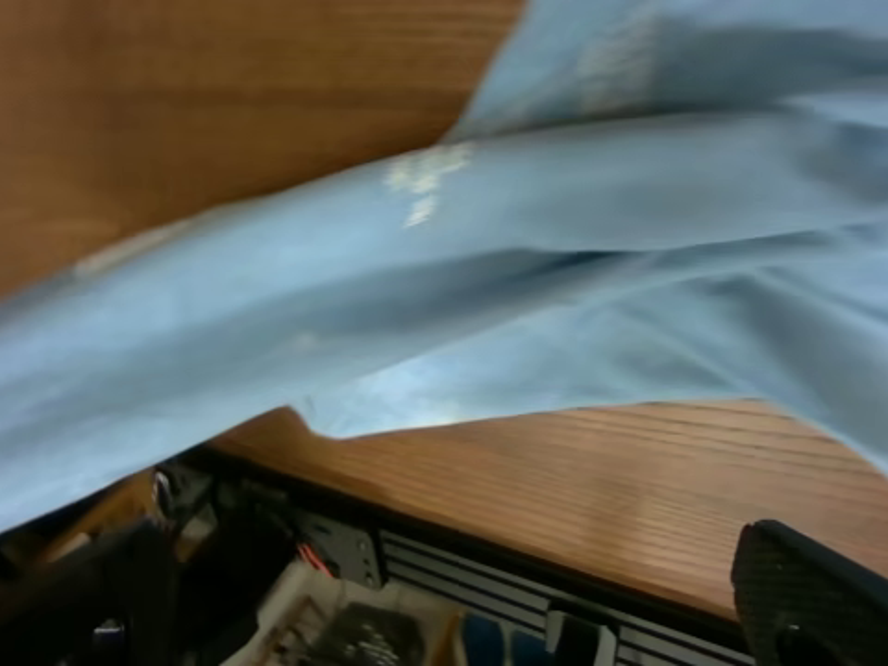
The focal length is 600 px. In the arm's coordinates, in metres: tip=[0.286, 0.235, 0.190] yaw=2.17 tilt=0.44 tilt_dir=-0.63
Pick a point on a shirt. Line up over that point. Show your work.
Shirt: at (609, 241)
Going straight down, the gripper lands at: (644, 190)
Offset right in the picture ≈ -0.010 m
Offset up in the picture ≈ -0.023 m
Picture right, in the arm's axes = (cos(yaw), sin(yaw)) = (cos(2.17), sin(2.17)) = (-0.564, 0.826)
Picture up, in the arm's axes = (-sin(yaw), cos(yaw)) = (-0.826, -0.564)
Move = offset right × picture right + offset up × picture up = -0.010 × (-0.564, 0.826) + (-0.023) × (-0.826, -0.564) = (0.025, 0.005) m
Goal = tip + move = (0.286, 0.235) + (0.025, 0.005) = (0.311, 0.240) m
Length of the move = √(0.025² + 0.005²) = 0.025 m
Lined up already (within 0.02 m)? 0.025 ≥ 0.02, so no
